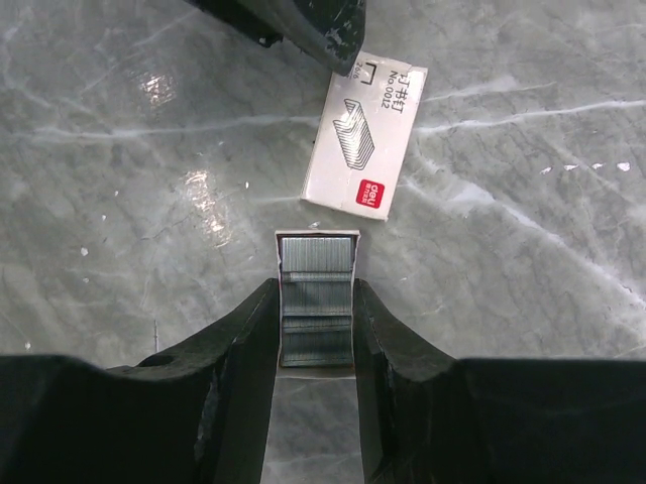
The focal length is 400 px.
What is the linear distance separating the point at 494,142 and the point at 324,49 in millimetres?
82

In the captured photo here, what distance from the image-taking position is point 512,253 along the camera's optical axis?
0.498 feet

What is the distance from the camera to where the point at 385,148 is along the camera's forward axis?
13.4 centimetres

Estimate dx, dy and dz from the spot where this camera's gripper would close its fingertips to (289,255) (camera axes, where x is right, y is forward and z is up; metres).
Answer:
(-0.010, -0.004, 0.013)

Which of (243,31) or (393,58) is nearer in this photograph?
(243,31)

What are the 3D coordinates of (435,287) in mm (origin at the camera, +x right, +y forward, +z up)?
(40, 153, -18)

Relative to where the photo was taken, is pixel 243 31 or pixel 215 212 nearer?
pixel 243 31

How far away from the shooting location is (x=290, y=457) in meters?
0.16

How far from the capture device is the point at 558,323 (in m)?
0.15

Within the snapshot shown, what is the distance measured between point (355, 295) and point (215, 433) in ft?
0.23

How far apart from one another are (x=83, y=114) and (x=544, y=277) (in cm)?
18.7

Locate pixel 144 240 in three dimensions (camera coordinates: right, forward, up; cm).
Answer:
(-7.1, 15.2, 0.0)

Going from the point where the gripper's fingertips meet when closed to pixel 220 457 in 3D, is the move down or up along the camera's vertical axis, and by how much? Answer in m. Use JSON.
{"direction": "down", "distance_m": 0.020}

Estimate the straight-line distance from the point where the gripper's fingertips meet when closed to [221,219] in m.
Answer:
0.04

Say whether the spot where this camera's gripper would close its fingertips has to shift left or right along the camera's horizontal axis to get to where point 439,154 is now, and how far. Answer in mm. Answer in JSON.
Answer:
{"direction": "right", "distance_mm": 46}

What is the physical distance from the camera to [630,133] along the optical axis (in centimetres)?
14.9

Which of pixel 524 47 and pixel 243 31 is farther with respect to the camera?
pixel 524 47

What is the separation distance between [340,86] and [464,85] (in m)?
0.05

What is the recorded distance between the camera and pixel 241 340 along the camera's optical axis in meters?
0.09

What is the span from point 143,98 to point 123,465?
13.9 cm

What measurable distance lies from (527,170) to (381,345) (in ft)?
0.34

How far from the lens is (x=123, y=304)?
0.15m

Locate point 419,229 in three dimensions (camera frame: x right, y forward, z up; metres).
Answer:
(0.034, 0.151, 0.004)

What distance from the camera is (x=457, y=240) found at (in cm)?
15.2

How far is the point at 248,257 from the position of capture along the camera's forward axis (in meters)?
0.15
